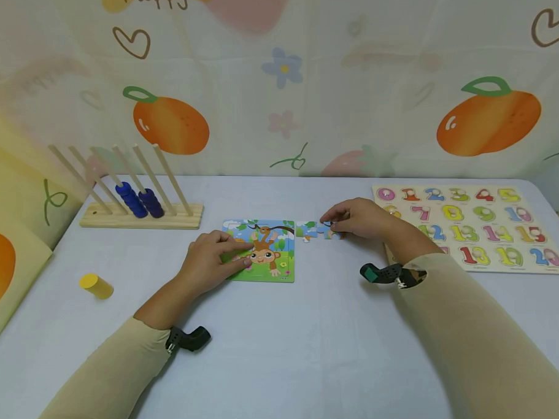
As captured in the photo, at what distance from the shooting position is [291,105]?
1.782 ft

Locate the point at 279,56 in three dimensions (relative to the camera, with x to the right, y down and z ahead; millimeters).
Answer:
(-1, -269, 468)

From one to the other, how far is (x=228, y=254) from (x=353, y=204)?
0.260 m

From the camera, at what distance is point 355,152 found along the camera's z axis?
0.659m

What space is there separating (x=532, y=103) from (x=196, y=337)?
70.6 cm

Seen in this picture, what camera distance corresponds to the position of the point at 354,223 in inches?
21.14

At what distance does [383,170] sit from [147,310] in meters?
0.577

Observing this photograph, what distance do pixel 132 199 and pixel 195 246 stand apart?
0.183 meters

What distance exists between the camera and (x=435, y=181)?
0.687m

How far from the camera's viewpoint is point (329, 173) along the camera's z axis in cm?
71.7

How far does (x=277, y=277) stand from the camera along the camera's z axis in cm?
53.9

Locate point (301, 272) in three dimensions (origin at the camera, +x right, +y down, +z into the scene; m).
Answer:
(0.039, 0.128, 0.545)

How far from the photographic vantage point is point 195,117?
1.852 feet

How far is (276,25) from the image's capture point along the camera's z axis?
0.429m

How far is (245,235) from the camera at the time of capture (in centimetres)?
59.7

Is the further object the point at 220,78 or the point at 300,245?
the point at 300,245

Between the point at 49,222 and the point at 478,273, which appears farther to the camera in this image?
the point at 49,222

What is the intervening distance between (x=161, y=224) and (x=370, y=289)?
1.424 feet

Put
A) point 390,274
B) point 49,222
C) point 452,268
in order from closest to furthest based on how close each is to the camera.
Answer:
point 452,268 → point 390,274 → point 49,222

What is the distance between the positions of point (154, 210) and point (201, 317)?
0.267m

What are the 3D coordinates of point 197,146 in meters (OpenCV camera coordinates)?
(-0.179, -0.153, 0.636)

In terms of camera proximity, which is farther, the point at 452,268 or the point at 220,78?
the point at 220,78

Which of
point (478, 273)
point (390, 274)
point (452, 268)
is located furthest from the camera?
point (478, 273)
